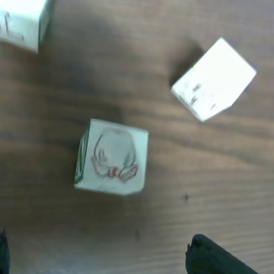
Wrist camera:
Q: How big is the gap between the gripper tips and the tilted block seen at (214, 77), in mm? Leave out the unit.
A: 117
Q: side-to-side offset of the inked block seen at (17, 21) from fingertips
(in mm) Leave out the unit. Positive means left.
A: +42
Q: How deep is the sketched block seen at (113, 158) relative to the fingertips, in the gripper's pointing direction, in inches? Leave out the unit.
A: 1.7
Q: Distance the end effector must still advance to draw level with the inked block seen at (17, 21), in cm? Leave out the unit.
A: 8.7
